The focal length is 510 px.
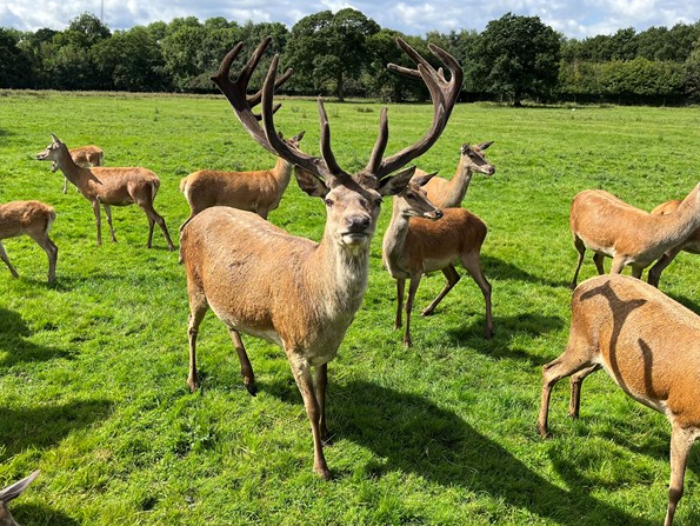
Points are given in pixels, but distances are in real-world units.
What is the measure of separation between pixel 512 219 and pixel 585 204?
3765mm

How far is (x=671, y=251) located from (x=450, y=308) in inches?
123

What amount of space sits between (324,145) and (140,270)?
5.84 meters

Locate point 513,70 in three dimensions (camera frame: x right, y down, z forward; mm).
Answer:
(17197, -20315, 54855)

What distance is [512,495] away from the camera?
406 centimetres

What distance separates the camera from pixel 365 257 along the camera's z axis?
3.57 m

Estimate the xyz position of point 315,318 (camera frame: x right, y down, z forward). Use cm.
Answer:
(-27, 44, 399)

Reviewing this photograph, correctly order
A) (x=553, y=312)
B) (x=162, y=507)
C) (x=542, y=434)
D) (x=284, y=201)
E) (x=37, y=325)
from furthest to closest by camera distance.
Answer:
(x=284, y=201) > (x=553, y=312) > (x=37, y=325) > (x=542, y=434) > (x=162, y=507)

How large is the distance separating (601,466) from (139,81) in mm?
83570

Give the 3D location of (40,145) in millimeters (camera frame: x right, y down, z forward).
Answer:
(-11336, -4306, 18428)

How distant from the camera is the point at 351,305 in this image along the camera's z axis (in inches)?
149

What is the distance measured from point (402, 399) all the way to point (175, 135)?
2096cm

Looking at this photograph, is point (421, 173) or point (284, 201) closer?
point (421, 173)

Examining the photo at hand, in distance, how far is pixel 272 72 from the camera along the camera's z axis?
13.3ft

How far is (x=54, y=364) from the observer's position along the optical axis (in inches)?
217

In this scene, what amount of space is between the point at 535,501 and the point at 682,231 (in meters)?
4.69

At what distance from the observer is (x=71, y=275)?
26.0 ft

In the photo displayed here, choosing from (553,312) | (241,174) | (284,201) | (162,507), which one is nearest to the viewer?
(162,507)

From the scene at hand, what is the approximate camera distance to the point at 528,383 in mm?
5661

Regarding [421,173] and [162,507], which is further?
[421,173]

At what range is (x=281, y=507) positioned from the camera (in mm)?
3818

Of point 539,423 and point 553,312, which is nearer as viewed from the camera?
point 539,423

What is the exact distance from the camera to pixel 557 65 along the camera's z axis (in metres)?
55.7
